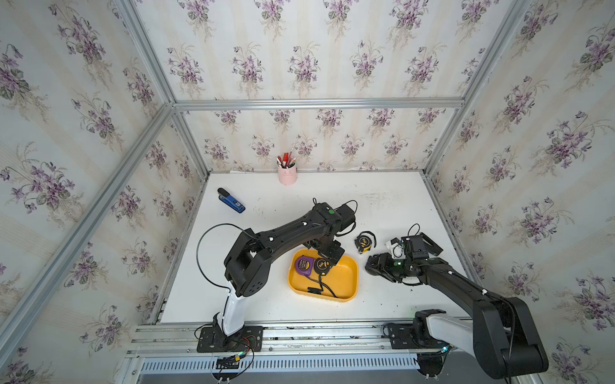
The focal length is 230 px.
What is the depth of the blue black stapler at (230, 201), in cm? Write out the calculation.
Edges: (217, 191), (244, 211)
True size: about 16.2 cm
Apparent size = sqrt((244 - 217)^2 + (211 - 191)^2) = 34 px
Distance from the camera = focal length * true size / apparent size = 230 * 16.2 / 34 = 109.6 cm
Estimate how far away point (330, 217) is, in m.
0.613
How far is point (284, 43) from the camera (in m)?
0.822
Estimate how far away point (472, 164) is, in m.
0.974
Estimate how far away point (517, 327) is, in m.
0.449
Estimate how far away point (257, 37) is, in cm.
80.9
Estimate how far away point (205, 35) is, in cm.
79.5
